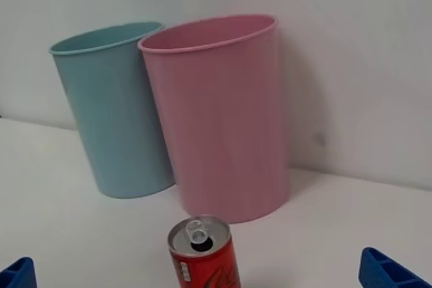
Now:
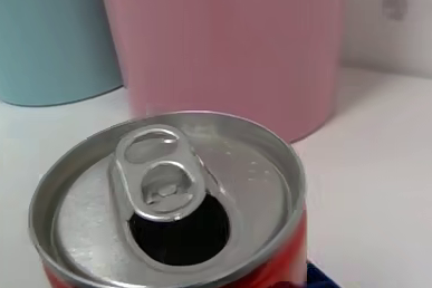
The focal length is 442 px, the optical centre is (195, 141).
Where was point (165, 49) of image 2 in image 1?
[197, 174]
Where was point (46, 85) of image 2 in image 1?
[132, 186]
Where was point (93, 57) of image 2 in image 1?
[157, 170]
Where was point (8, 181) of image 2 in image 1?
[120, 239]
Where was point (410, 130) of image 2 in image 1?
[323, 207]
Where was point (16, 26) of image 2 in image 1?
[118, 156]
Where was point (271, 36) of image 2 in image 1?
[246, 167]
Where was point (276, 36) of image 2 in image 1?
[248, 167]
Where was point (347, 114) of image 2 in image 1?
[294, 199]
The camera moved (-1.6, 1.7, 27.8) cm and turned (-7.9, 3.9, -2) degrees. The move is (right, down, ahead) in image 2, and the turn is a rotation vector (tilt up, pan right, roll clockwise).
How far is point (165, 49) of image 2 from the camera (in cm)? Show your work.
Same point in image 1: (197, 174)
Lens distortion: small
Corrected for the turn = (197, 174) rotated by (7.9, -3.9, 2) degrees = (167, 112)
Disparity in y = 112 − 49 = 63 px
Pixels from centre = 112 − 141 = -29 px
Depth = (focal length × move down − pixels from centre × move ahead) ÷ disparity = (442 × 1.7 − (-29) × 27.8) ÷ 63 = (751.4 − (-806.2)) ÷ 63 = 1557.6 ÷ 63 = 24.7 cm
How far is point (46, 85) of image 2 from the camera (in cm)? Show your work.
Same point in image 1: (132, 186)
Lens distortion: small
Corrected for the turn = (132, 186) rotated by (7.9, -3.9, 2) degrees = (101, 122)
Disparity in x = 101 − 46 = 55 px
Pixels from centre = 101 − 195 = -94 px
Depth = (focal length × move right − pixels from centre × move ahead) ÷ disparity = (442 × (-1.6) − (-94) × 27.8) ÷ 55 = (-707.2 − (-2613.2)) ÷ 55 = 1906 ÷ 55 = 34.7 cm
